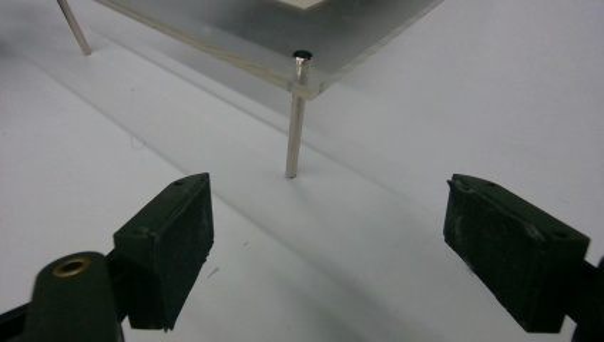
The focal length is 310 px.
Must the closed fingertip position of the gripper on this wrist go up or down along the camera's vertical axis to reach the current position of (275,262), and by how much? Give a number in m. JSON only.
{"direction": "down", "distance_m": 0.036}

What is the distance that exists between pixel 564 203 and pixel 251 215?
0.15 metres

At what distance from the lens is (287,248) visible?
0.15 metres

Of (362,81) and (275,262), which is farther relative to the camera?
(362,81)

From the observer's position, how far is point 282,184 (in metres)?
0.17

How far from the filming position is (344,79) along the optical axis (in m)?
0.21

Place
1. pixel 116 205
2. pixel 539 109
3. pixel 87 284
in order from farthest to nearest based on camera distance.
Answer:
pixel 539 109 → pixel 116 205 → pixel 87 284

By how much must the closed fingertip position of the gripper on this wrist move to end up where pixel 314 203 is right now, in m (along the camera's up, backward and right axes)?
(-0.010, -0.047, -0.002)

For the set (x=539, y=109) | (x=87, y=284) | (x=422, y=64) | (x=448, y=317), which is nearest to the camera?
(x=87, y=284)

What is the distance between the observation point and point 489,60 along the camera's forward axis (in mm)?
218

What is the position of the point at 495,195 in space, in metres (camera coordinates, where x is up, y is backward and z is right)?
(-0.007, -0.079, 0.050)

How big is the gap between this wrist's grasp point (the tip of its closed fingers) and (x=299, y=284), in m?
0.05

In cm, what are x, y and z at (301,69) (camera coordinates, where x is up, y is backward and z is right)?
(3.8, -11.7, 0.0)

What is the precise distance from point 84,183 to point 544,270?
20.6cm

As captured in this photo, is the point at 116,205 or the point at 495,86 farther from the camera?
the point at 495,86

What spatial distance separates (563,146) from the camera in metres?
0.17

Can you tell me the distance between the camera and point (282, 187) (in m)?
0.17

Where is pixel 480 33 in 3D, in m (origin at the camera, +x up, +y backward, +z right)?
(0.105, -0.236, 0.138)

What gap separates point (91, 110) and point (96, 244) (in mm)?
105

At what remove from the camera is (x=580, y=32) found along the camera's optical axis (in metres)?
0.23

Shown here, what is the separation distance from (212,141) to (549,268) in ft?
0.55

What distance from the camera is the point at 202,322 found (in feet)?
0.42

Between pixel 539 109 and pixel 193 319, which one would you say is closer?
pixel 193 319

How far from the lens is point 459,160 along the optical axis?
0.17m

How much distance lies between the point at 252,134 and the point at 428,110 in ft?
0.36

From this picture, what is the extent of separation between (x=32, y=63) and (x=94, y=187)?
156 mm

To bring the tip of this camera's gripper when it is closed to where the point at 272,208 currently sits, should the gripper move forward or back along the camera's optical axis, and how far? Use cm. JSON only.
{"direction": "forward", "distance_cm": 4.6}
